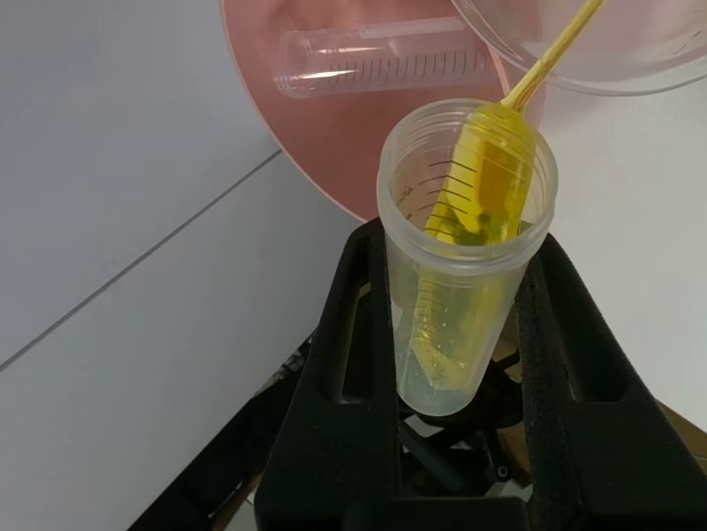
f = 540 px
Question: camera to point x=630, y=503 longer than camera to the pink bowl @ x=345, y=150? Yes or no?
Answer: no

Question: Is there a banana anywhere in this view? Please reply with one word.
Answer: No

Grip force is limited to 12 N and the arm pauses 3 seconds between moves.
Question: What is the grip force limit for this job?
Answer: 12 N

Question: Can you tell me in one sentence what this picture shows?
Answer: A black gripper is around a clear plastic tube with a yellow object inside it, above a white surface where another clear tube rests on something round and pink.

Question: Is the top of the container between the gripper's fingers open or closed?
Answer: Open

